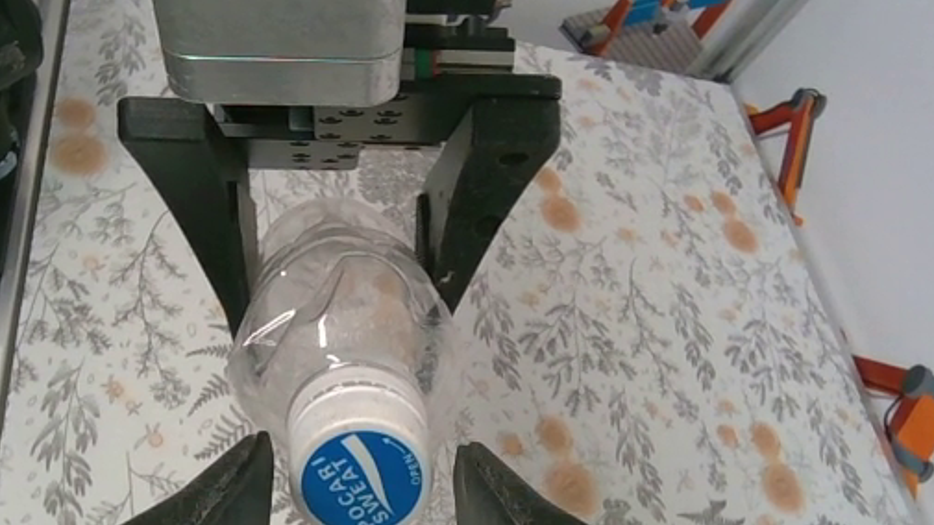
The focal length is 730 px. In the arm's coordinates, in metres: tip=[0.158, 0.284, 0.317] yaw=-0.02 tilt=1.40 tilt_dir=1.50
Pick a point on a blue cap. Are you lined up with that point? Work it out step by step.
Blue cap: at (363, 483)
Going straight down, the gripper lands at: (361, 456)
Gap right in the picture ≈ -0.001 m
Gap up in the picture ≈ -0.006 m
Picture right, in the arm's axes = (cos(yaw), sin(yaw)) = (cos(-0.02), sin(-0.02)) = (1.000, -0.020)
Picture up, in the arm's axes = (-sin(yaw), cos(yaw)) = (0.020, 1.000)
Move = gap right · picture right + gap up · picture up = -0.001 · (1.000, -0.020) + (-0.006) · (0.020, 1.000) = (-0.001, -0.006) m
New position = tip + move = (0.158, 0.284) + (-0.001, -0.006) = (0.157, 0.278) m
Distance to move = √((-0.001)² + (-0.006)²) = 0.006 m
Lined up (within 0.02 m)? 0.006 < 0.02, so yes
